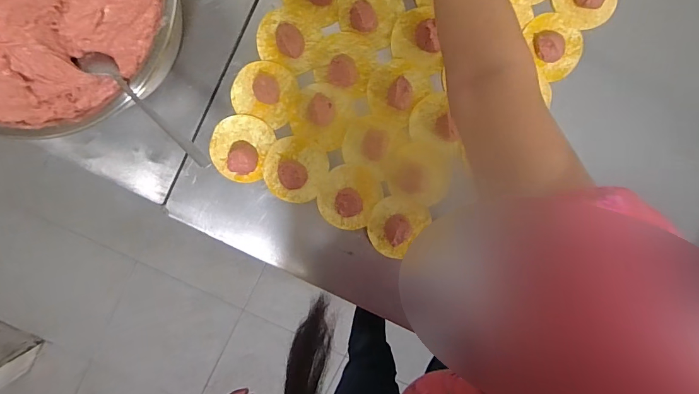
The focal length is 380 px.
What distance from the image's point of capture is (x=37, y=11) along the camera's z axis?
33.1 centimetres

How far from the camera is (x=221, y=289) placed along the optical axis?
4.446ft

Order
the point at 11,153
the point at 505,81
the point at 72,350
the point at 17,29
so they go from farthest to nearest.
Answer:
the point at 72,350
the point at 11,153
the point at 17,29
the point at 505,81

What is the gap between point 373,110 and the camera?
495 mm

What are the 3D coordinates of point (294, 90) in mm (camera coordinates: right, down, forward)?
(-70, -135, 486)

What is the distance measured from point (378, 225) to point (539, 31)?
0.321 meters

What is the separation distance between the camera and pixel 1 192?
49.03 inches

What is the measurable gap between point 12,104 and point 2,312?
4.424 ft

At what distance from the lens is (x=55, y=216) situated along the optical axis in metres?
1.268

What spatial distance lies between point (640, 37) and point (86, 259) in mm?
1606

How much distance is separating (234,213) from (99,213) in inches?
40.87

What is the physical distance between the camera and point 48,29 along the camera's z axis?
13.40 inches

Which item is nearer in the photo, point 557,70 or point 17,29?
point 17,29

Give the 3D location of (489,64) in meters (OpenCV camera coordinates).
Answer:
(0.112, -0.106, 0.305)

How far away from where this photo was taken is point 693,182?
598 mm

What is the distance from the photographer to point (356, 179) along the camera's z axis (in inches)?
19.74

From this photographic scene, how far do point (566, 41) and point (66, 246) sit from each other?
151.9 centimetres

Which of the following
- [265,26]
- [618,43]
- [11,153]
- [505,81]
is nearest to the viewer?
[505,81]

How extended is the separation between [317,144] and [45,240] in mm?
1270

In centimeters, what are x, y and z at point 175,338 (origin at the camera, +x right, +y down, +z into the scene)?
(-62.3, 50.5, 136.9)

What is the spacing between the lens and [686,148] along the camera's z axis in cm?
60.1

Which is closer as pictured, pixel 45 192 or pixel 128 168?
pixel 128 168

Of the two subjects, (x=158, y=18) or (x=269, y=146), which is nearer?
(x=158, y=18)
